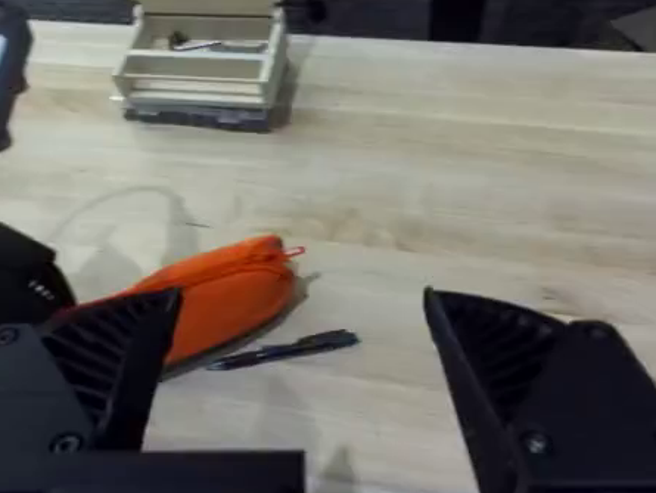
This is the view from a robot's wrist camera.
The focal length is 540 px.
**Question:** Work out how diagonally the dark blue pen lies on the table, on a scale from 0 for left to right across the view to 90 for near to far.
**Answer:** 13°

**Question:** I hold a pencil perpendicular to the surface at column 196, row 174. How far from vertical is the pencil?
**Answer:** 0°

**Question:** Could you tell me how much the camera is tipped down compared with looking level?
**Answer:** 60°

